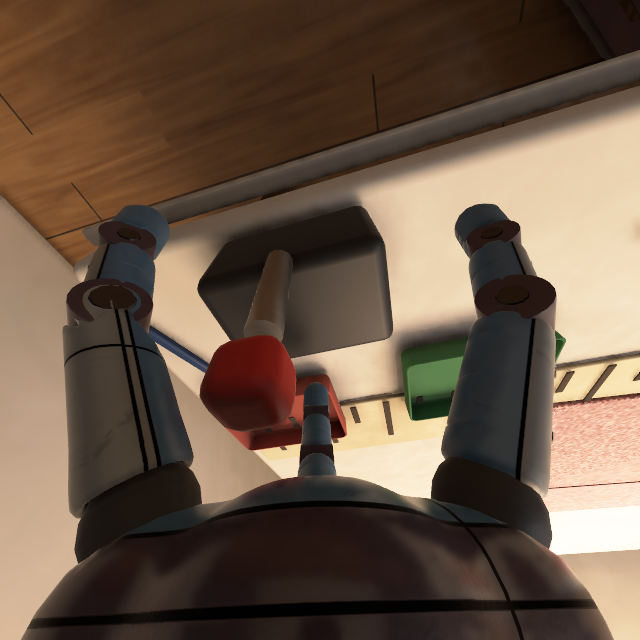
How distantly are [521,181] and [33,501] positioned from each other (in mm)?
1345

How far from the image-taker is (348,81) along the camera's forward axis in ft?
2.228

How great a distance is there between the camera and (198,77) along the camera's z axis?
667 millimetres

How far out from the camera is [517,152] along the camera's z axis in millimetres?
185

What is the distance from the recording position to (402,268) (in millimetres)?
244

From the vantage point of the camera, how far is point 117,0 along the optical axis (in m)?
0.582

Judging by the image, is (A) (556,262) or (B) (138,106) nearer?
(A) (556,262)

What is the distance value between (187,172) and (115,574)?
39.99 inches

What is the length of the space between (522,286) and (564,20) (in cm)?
107.7

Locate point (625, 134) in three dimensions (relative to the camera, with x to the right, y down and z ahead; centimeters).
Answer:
(22.2, -13.5, 17.9)

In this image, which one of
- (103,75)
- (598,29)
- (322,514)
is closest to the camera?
(322,514)

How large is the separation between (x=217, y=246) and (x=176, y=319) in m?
0.109

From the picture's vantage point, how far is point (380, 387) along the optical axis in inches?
14.56

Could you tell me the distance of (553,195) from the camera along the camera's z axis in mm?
205

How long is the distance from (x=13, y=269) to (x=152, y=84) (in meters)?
0.749

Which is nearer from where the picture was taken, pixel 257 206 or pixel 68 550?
pixel 257 206

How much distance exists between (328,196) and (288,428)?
0.366m

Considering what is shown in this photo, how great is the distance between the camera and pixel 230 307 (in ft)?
0.561

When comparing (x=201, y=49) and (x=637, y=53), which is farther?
(x=201, y=49)

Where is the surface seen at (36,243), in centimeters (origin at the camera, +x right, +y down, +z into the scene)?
(-103.0, -27.8, 89.8)

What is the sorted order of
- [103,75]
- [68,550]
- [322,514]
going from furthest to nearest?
[68,550], [103,75], [322,514]

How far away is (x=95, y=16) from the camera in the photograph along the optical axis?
1.958 ft

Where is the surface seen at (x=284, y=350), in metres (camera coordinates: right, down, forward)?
(-0.012, 0.010, 0.082)
